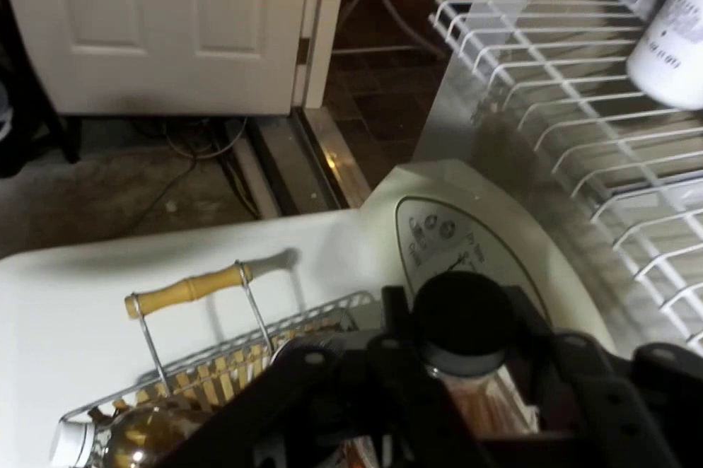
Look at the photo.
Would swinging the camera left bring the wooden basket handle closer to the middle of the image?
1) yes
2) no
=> 1) yes
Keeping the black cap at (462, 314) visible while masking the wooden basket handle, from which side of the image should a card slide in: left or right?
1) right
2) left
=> 2) left
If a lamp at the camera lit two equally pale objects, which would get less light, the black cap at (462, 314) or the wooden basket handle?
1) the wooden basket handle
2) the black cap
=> 1) the wooden basket handle
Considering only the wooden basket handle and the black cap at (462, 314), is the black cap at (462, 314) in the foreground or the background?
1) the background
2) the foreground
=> 2) the foreground
